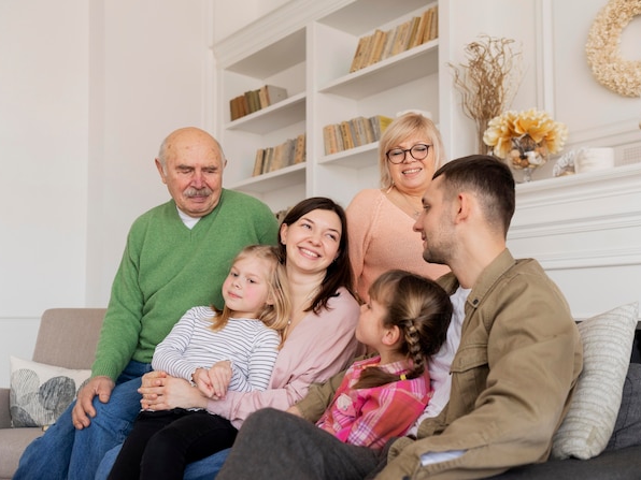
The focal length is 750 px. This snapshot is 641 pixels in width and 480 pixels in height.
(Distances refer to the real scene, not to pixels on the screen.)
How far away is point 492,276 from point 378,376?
40 cm

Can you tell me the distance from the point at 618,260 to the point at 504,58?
52.6 inches

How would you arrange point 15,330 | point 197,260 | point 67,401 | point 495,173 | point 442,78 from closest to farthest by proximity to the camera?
point 495,173
point 197,260
point 67,401
point 442,78
point 15,330

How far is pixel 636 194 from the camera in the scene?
2776 mm

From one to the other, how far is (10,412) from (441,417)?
2187 millimetres

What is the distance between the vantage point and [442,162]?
2455 mm

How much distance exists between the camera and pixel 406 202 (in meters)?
2.46

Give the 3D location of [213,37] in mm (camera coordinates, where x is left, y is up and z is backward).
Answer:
(781, 1483, -5474)

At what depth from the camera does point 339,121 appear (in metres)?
4.80

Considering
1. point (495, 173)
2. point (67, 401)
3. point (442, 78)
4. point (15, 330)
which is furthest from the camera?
point (15, 330)

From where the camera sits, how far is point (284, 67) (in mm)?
5481

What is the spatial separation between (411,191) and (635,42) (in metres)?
1.53

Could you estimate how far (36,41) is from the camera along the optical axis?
15.9ft

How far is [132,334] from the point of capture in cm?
248

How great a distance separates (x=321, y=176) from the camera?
4.68 metres

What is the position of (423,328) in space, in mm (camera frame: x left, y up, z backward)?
(-242, -208, -1768)

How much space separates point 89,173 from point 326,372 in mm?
3345

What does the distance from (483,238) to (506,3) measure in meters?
2.60

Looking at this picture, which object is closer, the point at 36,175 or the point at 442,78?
the point at 442,78

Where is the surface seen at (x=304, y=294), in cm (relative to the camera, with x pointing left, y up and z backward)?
(5, -16, -224)

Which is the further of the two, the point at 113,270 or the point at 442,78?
the point at 113,270

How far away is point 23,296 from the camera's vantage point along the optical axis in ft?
15.3

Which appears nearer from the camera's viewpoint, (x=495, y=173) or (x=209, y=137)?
(x=495, y=173)
